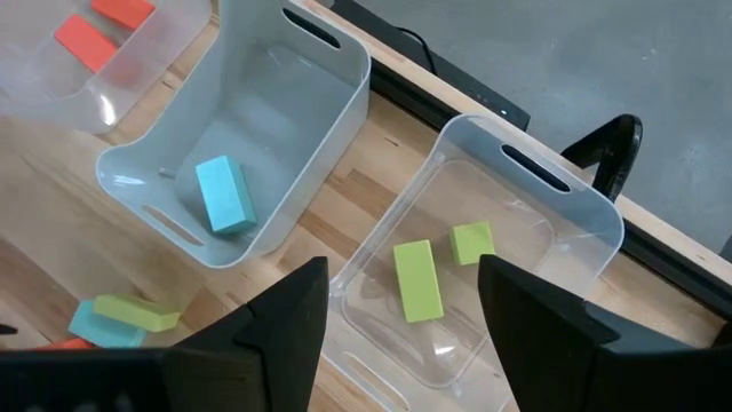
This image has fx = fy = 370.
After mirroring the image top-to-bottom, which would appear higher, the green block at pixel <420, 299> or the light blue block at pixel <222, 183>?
the green block
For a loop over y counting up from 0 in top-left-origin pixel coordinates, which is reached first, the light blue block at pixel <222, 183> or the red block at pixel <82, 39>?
the red block
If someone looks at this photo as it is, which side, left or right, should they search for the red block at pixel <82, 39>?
left
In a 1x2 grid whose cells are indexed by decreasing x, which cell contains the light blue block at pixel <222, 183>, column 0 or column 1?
column 1
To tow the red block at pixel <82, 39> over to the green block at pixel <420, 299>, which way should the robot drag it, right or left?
right
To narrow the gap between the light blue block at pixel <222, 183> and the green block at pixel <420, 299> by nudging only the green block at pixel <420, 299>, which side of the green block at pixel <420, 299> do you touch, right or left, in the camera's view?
right
